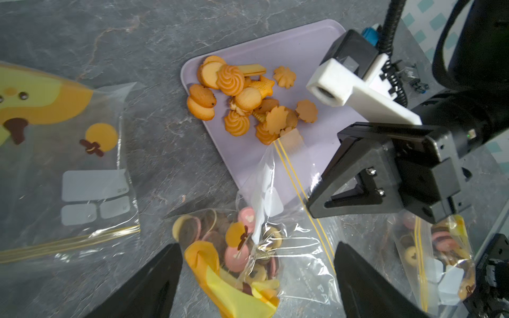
In the plane normal to the approach direction, the tool must move to align with the lilac tray @ (295, 48) by 8 cm to the right and 11 cm up.
The lilac tray @ (295, 48) sits 36 cm from the camera.
With respect to the fingers, the ziploc bag @ (69, 209) is located on the left.
In the gripper's forward direction, the gap from the tips to the ziploc bag @ (69, 209) measures 7 cm.
